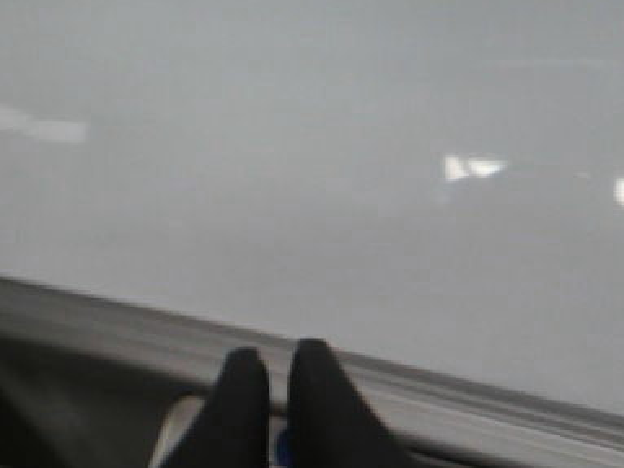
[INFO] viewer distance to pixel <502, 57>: 201 mm
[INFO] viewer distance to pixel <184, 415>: 380 mm
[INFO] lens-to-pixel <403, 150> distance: 212 mm
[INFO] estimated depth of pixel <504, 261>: 212 mm
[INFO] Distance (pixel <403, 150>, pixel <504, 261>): 39 mm
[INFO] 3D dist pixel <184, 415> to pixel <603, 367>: 222 mm
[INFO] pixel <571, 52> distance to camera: 196 mm
